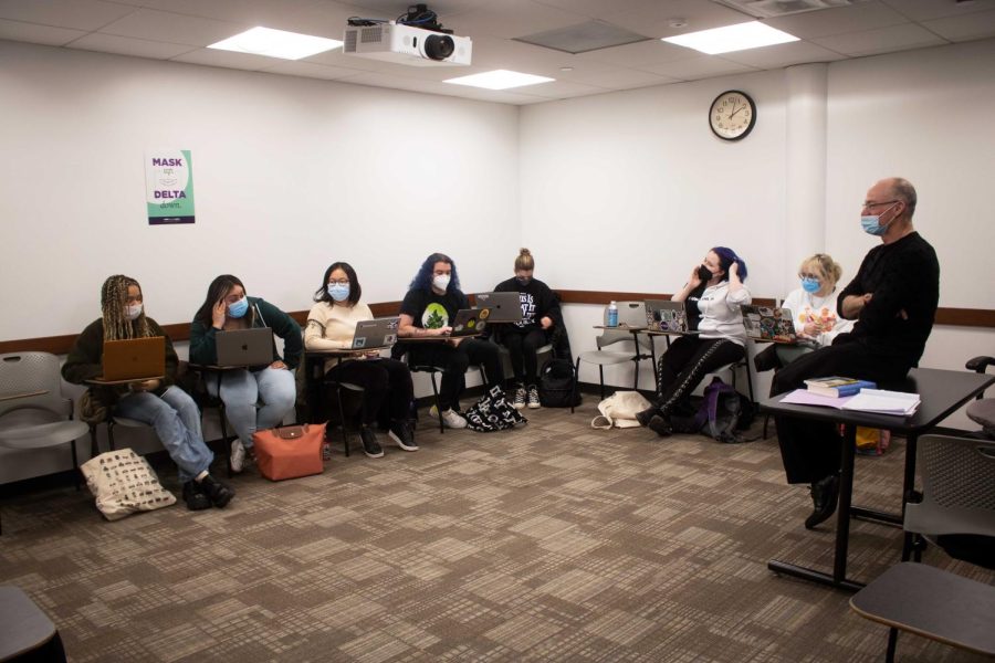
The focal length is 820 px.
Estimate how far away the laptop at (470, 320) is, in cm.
644.1
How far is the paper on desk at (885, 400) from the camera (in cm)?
322.1
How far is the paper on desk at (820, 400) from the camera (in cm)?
336.1
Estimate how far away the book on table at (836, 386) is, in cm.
340.4
